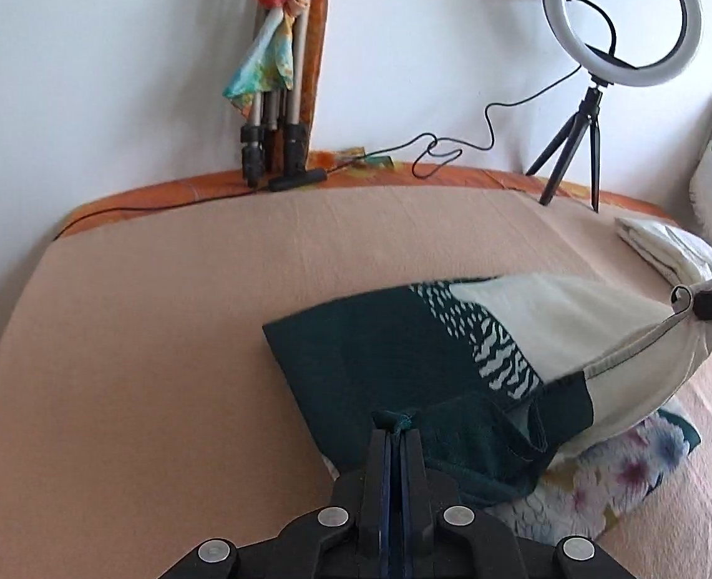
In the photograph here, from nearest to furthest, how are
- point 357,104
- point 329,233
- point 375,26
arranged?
1. point 329,233
2. point 375,26
3. point 357,104

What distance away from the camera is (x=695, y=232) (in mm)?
654

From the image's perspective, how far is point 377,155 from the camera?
52.5cm

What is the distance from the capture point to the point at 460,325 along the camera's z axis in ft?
0.780

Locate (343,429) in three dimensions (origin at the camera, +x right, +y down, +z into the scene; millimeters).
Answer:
(-8, 74, 195)

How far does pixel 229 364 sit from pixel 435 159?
0.449 meters

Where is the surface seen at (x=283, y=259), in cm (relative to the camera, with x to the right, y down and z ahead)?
(-6.2, -2.6, 32.4)

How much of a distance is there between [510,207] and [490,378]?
12.65 inches

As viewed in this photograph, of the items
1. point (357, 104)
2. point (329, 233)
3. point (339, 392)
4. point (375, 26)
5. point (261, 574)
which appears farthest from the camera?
point (357, 104)

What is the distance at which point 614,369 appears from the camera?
0.189m

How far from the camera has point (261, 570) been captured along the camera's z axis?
5.9cm

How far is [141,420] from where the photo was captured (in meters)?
0.196

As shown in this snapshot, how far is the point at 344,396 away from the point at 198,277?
0.170m

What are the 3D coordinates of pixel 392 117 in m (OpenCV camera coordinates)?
(0.045, -0.239, 0.493)

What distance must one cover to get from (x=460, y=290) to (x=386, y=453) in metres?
0.182

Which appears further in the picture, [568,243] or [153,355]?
[568,243]

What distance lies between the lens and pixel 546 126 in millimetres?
548

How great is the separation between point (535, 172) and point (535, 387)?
50.3 cm

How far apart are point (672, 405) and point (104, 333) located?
17.79 inches

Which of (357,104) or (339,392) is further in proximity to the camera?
(357,104)

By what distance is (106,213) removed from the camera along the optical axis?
39.1 cm

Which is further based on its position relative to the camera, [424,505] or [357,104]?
[357,104]

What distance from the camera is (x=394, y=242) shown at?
1.164ft
